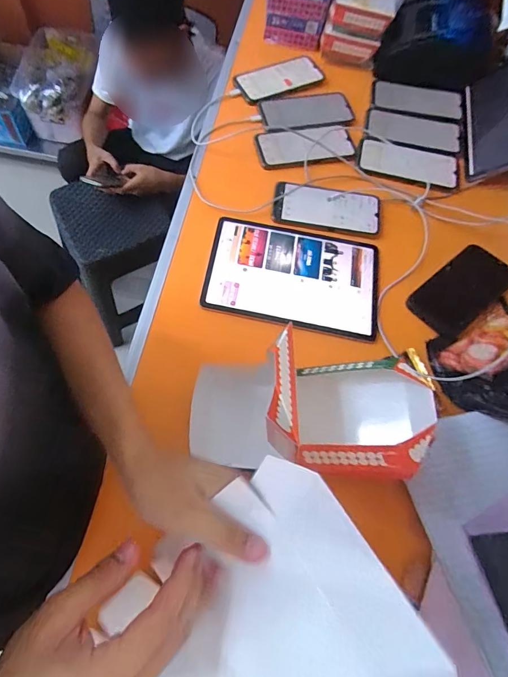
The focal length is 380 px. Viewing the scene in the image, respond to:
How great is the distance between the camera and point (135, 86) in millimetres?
960

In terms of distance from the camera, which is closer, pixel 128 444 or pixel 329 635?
pixel 329 635

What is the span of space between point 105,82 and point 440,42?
809 mm

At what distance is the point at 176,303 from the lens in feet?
1.777

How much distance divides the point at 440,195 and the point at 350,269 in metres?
0.229

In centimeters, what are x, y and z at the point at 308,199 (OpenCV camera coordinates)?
(7.8, -23.0, 62.7)

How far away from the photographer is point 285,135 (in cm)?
67.9

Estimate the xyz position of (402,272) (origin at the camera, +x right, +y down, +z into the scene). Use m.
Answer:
(0.210, -0.106, 0.615)

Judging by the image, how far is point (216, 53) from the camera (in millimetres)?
969

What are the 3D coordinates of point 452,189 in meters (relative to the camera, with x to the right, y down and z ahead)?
(0.319, -0.258, 0.693)

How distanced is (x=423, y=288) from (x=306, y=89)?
1.505 ft

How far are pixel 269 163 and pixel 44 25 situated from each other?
162.3cm

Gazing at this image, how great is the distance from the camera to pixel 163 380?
0.517m

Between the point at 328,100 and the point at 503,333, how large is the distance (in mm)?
513

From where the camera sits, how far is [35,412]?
427mm

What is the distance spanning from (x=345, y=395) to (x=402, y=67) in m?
0.690

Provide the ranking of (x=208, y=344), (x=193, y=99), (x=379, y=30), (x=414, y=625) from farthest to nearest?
(x=193, y=99)
(x=379, y=30)
(x=208, y=344)
(x=414, y=625)

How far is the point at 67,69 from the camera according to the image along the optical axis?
3.981 ft

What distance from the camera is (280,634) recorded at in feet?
0.900

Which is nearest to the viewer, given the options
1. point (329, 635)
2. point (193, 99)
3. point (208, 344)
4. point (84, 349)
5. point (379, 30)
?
point (329, 635)

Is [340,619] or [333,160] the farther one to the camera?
[333,160]

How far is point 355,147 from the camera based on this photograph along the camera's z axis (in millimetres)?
694

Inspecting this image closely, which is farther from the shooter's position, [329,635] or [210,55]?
[210,55]
